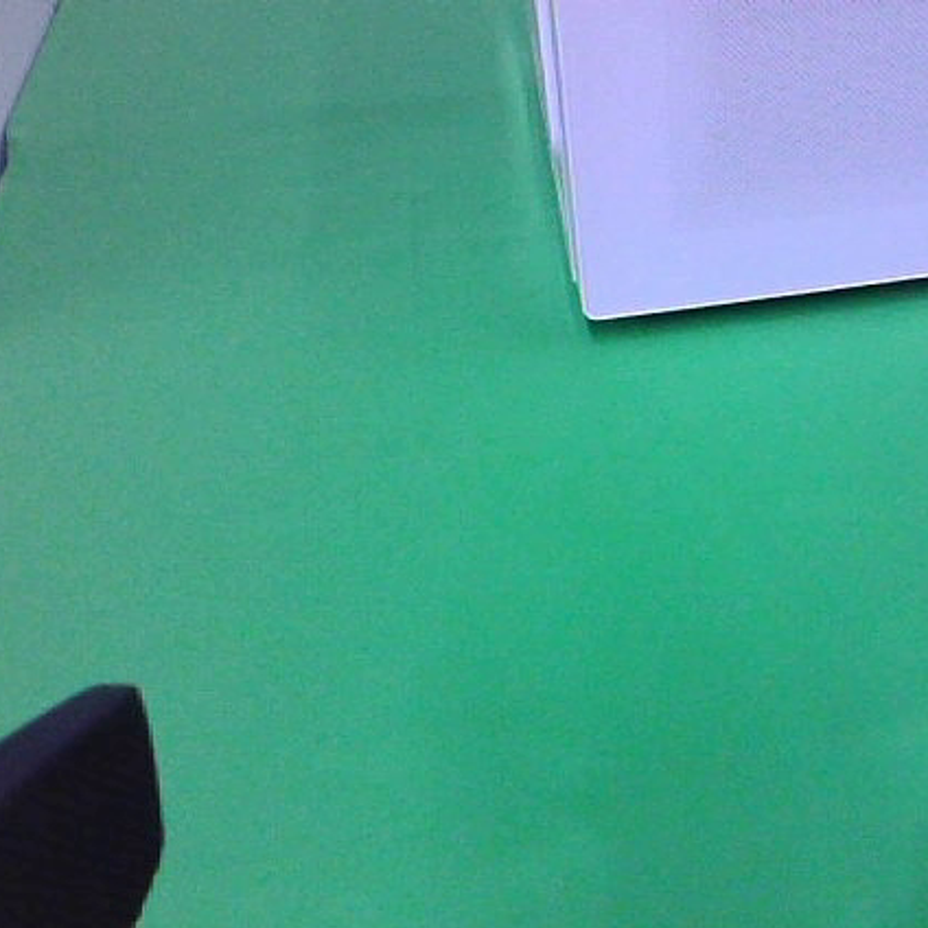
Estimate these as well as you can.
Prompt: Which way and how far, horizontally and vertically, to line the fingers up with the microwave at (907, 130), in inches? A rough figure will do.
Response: Shift it 6 inches right and 2 inches up.

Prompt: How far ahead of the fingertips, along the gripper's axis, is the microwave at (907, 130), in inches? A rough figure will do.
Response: It's 16 inches.

